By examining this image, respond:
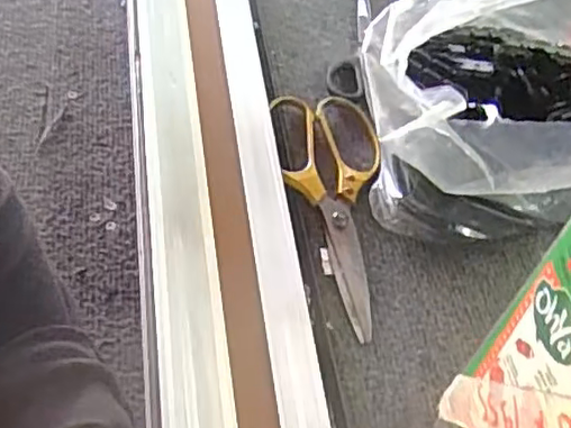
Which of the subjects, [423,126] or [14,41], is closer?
[423,126]

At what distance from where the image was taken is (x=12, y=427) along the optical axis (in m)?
0.284

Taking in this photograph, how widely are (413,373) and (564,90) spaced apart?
0.709 ft

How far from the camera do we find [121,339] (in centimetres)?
41.5

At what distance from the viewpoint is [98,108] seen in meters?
0.523

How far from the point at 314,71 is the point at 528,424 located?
36.7 centimetres

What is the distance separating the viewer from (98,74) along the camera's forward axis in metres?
0.541

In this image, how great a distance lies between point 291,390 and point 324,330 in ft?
0.171

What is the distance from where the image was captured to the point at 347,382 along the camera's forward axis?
0.404 metres

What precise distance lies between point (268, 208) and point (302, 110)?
4.79 inches

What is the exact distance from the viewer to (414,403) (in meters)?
0.404

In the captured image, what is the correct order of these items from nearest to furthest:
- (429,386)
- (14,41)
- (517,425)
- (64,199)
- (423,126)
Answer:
(517,425), (423,126), (429,386), (64,199), (14,41)

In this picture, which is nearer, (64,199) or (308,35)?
(64,199)

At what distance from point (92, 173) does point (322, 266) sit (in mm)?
169

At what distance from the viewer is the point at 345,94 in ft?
1.804

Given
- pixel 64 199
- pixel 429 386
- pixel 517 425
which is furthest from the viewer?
pixel 64 199

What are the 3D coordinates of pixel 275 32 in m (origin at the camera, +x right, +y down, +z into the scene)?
(-0.008, -0.154, 0.600)

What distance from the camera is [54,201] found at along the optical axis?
469 millimetres

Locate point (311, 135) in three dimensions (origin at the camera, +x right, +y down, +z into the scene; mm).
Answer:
(19, -57, 514)

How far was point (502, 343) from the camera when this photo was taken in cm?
28.2

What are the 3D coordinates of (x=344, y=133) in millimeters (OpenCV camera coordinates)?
(43, -60, 524)

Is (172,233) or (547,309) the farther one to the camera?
(172,233)

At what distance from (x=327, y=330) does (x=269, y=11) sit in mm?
318
